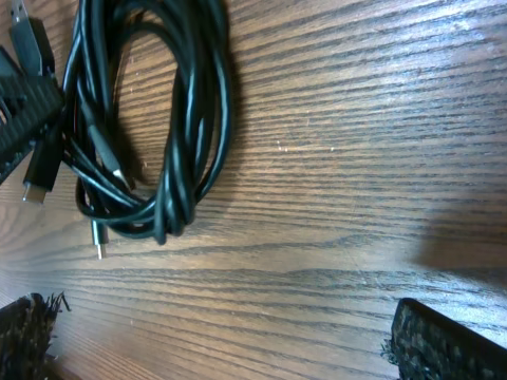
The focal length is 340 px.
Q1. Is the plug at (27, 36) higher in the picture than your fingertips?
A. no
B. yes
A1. B

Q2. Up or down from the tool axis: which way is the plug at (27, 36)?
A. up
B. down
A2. A

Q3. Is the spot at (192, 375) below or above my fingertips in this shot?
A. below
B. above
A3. A

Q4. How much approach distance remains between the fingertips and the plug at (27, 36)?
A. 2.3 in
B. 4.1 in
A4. B

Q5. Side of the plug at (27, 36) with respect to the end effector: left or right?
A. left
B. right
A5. A

